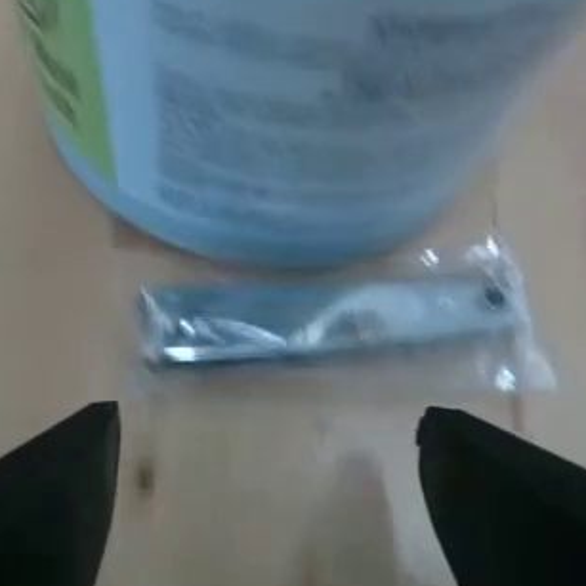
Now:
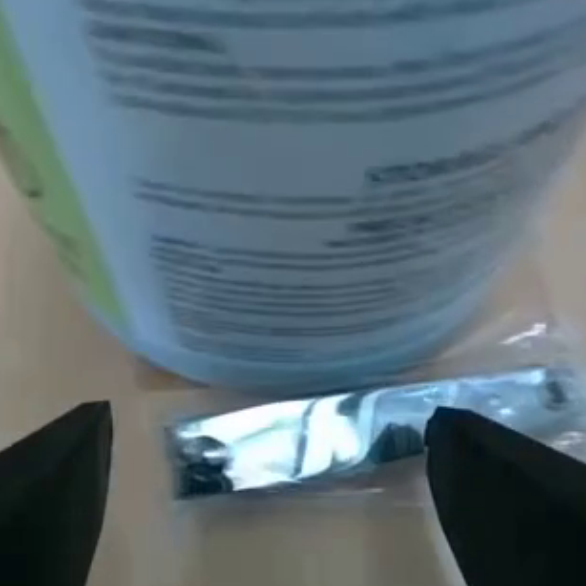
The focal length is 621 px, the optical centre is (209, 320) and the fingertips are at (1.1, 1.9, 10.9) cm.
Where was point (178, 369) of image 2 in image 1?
[154, 230]
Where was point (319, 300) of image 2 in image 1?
[304, 163]
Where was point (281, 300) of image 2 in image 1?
[269, 159]
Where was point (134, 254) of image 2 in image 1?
[138, 90]
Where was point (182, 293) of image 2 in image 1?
[177, 139]
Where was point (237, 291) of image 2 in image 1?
[230, 143]
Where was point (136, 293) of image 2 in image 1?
[130, 136]
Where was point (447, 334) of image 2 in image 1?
[411, 228]
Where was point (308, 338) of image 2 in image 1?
[287, 206]
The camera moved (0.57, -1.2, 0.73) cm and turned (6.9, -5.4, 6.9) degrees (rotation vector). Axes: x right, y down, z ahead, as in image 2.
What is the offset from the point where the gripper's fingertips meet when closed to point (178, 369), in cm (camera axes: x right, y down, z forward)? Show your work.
In image 1: (154, 230)
Lens distortion: small
Without the rotation = (154, 230) rotated by (-6.9, 5.4, -6.9) degrees = (207, 309)
Disparity in y = 309 - 369 = -60 px
Pixels from centre = 309 - 320 = -11 px
Depth = (focal length * move down - pixels from centre * move ahead) / disparity = (621 * (-1.2) - (-11) * 0.73) / (-60) = (-745.2 - (-8.03)) / (-60) = -737.17 / (-60) = 12.3 cm
Right of the camera = (x - centre x) * depth / focal length = (178 - 209) * 12.3 / 621 = -0.6 cm
Down from the camera = (y - centre y) * depth / focal length = (369 - 320) * 12.3 / 621 = 1.0 cm
From the fingertips = (right, down, depth) - fingertips = (-0.6, 1.0, 12.3) - (1.1, 1.9, 10.9) = (-1.7, -0.9, 1.4) cm
Would the fingertips close on that exact spot? no
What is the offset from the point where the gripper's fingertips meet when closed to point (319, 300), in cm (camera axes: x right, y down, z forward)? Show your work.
In image 1: (304, 163)
Lens distortion: small
Without the rotation = (304, 163) rotated by (-6.9, 5.4, -6.9) degrees = (347, 225)
Disparity in y = 225 - 300 = -75 px
Pixels from centre = 225 - 320 = -95 px
Depth = (focal length * move down - pixels from centre * move ahead) / disparity = (621 * (-1.2) - (-95) * 0.73) / (-75) = (-745.2 - (-69.35)) / (-75) = -675.85 / (-75) = 9.0 cm
Right of the camera = (x - centre x) * depth / focal length = (319 - 209) * 9.0 / 621 = 1.6 cm
Down from the camera = (y - centre y) * depth / focal length = (300 - 320) * 9.0 / 621 = -0.3 cm
From the fingertips = (right, down, depth) - fingertips = (1.6, -0.3, 9.0) - (1.1, 1.9, 10.9) = (0.5, -2.2, -1.9) cm
Would the fingertips close on that exact spot? no
